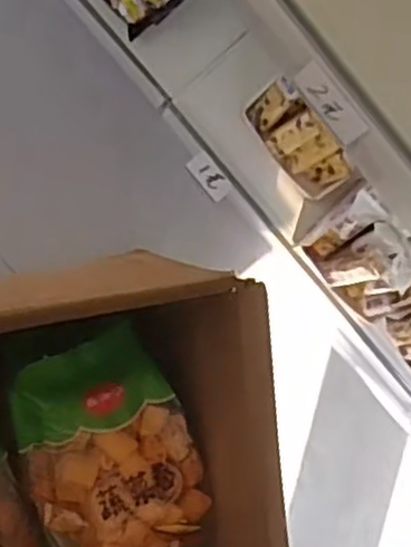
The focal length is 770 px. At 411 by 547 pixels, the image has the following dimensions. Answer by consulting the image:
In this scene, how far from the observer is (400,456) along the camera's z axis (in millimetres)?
1317

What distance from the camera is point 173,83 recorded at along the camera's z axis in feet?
3.625

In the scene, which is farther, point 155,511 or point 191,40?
point 191,40

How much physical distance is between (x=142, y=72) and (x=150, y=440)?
2.534ft

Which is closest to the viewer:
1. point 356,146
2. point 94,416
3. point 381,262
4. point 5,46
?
point 94,416

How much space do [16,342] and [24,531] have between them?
12.4cm

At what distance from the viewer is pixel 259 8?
632 mm

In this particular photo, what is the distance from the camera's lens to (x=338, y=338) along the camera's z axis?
1.275 m

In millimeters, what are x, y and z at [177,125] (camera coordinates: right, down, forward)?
(-42, -212, 1131)

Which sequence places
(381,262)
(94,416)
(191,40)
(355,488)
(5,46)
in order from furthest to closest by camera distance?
(355,488) > (5,46) > (191,40) > (381,262) > (94,416)

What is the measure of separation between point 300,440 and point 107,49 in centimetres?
70.6

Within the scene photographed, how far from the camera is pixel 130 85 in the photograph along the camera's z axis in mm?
1144

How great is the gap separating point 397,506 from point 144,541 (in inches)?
39.35

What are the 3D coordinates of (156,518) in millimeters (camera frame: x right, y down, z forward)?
(-28, 143, 435)

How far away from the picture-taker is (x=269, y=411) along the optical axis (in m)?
0.432

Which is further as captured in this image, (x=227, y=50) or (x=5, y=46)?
(x=5, y=46)

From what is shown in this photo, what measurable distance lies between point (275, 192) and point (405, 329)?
27.2cm

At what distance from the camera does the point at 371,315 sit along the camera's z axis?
3.634 ft

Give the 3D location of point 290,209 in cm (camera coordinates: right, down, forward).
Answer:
(12.4, -9.2, 114.3)

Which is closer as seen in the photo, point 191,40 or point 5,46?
point 191,40

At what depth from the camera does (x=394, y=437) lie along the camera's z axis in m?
1.315

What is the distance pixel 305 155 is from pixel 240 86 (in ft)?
0.439

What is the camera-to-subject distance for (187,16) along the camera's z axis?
3.456 ft
